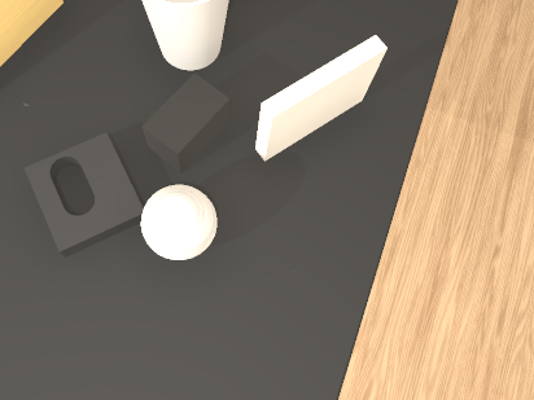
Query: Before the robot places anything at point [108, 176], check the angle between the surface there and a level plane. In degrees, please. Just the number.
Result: 0
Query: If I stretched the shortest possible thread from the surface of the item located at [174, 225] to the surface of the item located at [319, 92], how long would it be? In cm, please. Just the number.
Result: 6
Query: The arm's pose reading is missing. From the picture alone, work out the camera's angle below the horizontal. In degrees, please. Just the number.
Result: 70
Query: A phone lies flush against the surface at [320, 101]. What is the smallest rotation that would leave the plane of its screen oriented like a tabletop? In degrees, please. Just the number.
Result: 90
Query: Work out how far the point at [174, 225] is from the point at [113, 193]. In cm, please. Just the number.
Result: 7
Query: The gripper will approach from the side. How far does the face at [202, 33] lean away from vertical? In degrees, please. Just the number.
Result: 6
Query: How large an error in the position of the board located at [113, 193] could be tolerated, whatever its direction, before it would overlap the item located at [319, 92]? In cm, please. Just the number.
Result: 11
